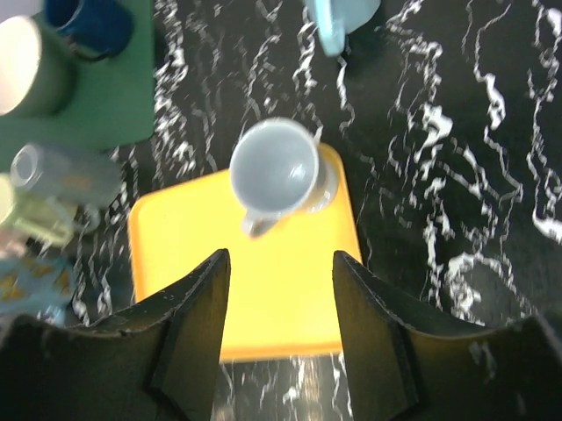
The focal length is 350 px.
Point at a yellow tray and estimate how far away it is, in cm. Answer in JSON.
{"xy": [282, 315], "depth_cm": 38.4}
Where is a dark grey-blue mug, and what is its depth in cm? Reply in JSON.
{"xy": [98, 25], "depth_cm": 47.5}
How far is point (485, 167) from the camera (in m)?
0.319
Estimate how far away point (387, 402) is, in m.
0.073
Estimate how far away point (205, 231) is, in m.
0.435
